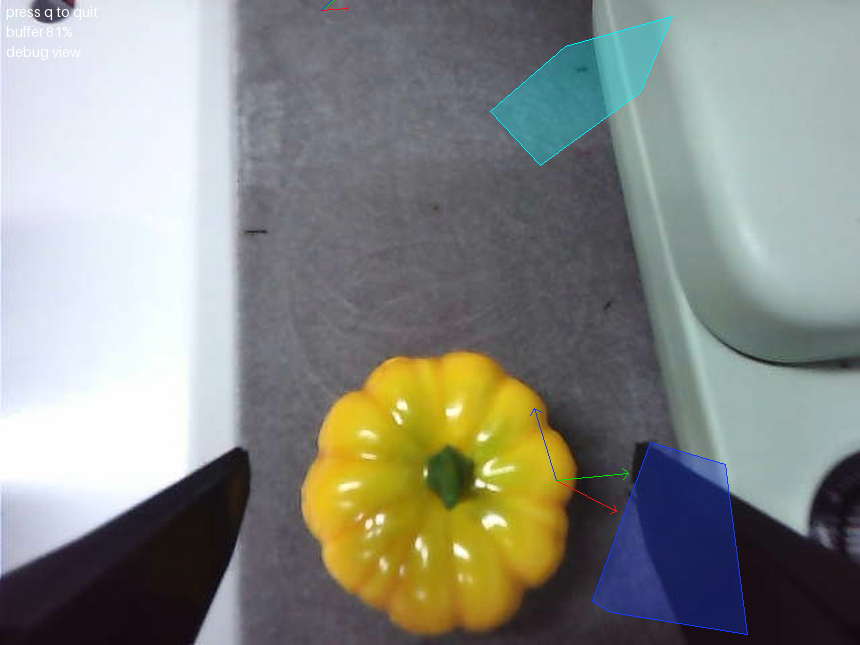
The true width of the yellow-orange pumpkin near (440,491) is 7.4 centimeters.
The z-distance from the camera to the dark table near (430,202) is 24.8 centimeters.
